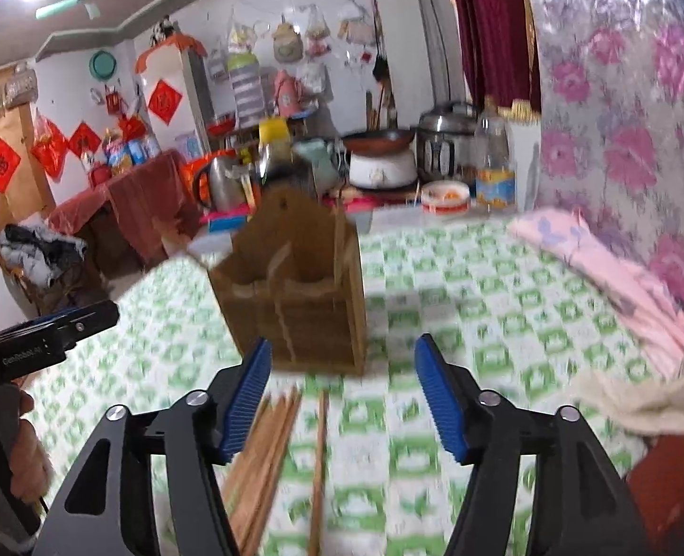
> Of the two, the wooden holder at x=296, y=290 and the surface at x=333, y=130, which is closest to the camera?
the wooden holder at x=296, y=290
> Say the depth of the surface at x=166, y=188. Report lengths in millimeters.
It's 1746 millimeters away.
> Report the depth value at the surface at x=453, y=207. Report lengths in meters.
Estimated at 0.596 meters.
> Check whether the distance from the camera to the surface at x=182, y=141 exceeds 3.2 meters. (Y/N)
N
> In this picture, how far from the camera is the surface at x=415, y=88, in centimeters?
Approximately 176.9 centimeters.
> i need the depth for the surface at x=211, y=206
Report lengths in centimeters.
Somewhere near 107.5 centimeters.
